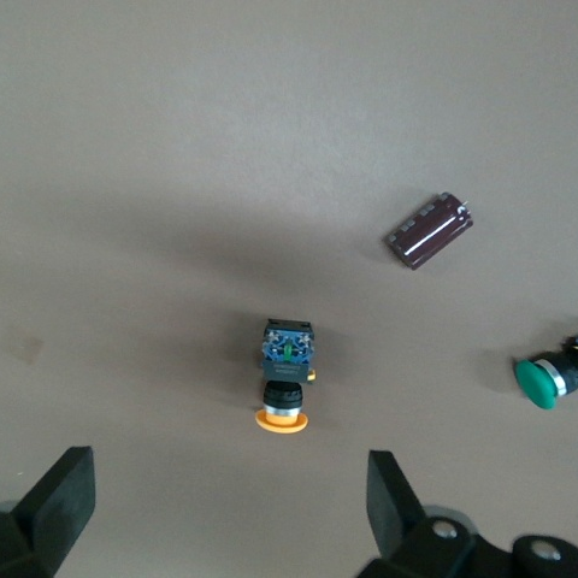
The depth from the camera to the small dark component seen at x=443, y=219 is 31 centimeters.
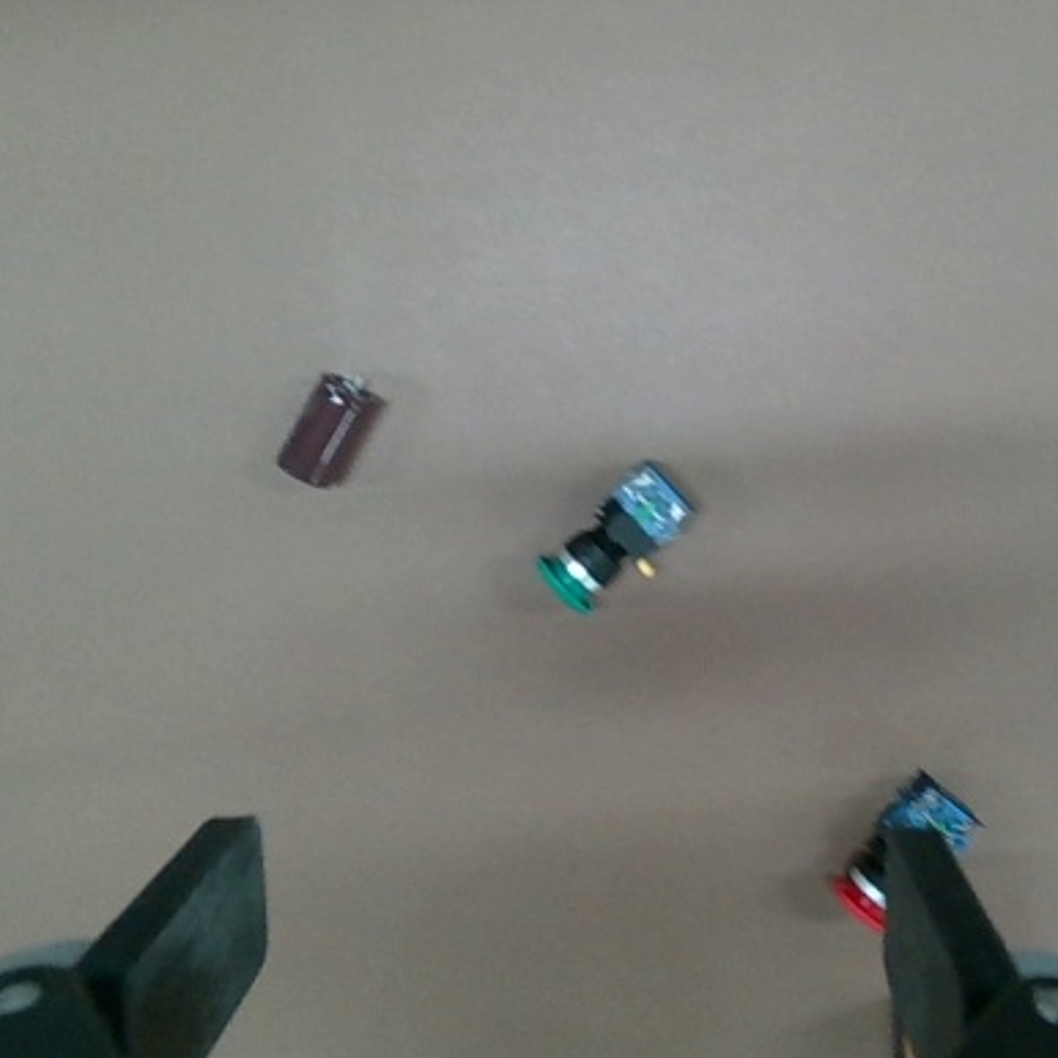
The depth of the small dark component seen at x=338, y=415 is 51 centimeters.
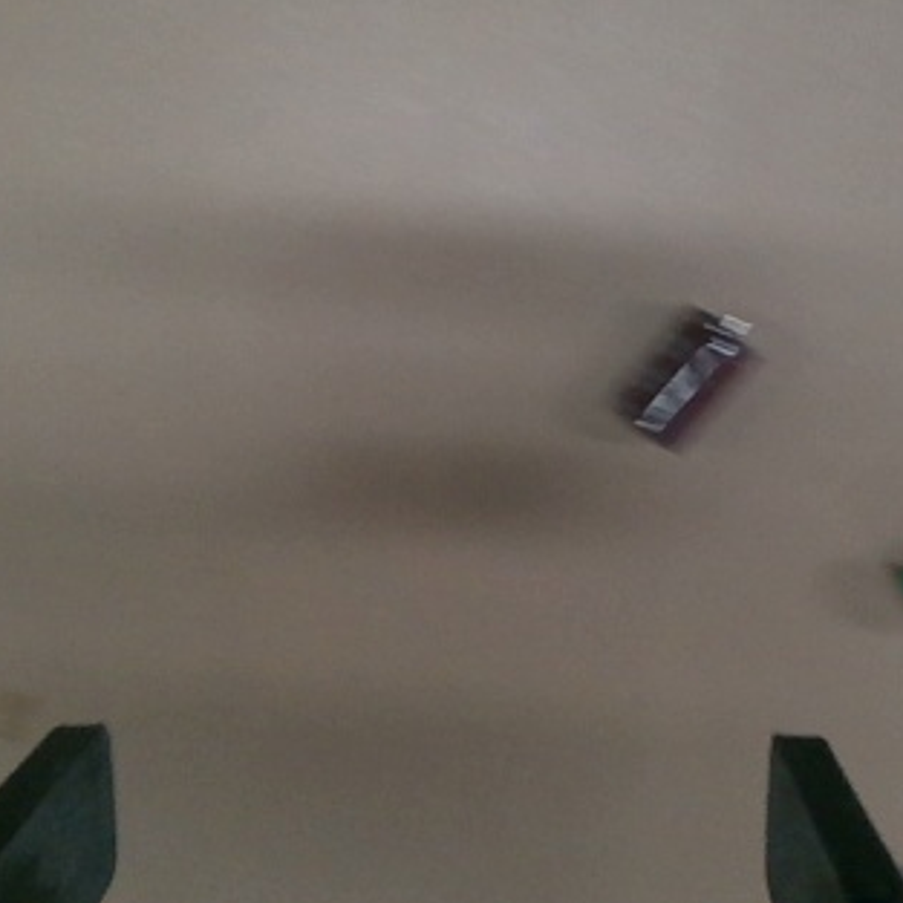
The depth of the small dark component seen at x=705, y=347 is 42 centimeters.
